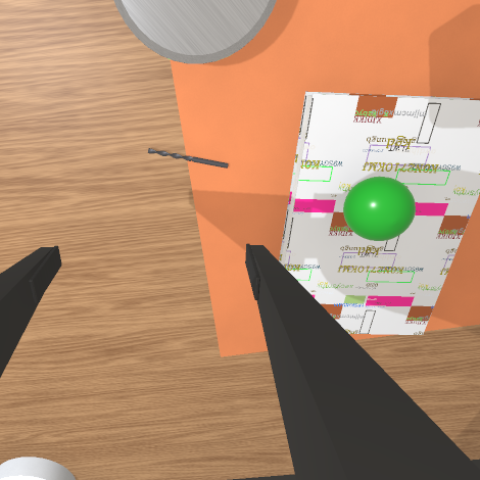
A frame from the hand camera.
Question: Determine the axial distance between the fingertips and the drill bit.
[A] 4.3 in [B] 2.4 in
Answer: [A]

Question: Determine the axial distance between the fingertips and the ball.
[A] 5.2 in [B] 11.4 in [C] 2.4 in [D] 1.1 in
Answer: [C]

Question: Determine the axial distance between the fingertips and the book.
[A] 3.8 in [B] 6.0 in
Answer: [A]

